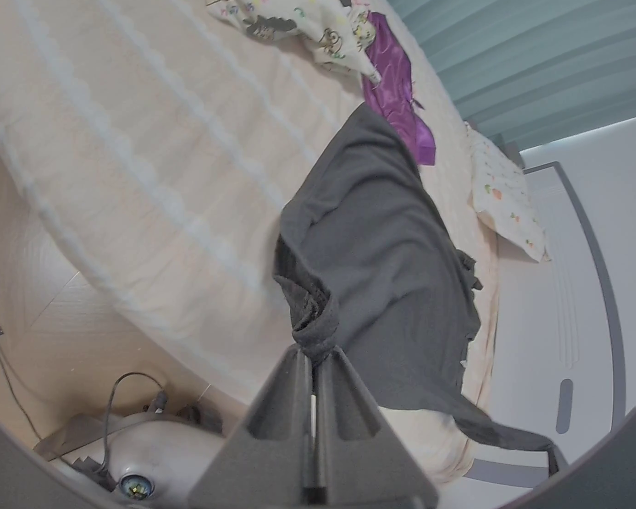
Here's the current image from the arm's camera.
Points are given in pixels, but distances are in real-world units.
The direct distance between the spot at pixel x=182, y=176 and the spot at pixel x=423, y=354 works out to 0.414 m.
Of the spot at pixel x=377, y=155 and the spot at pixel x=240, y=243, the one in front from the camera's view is the spot at pixel x=240, y=243.
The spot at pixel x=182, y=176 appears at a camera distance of 0.160 m.
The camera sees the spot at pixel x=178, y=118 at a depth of 0.158 m.
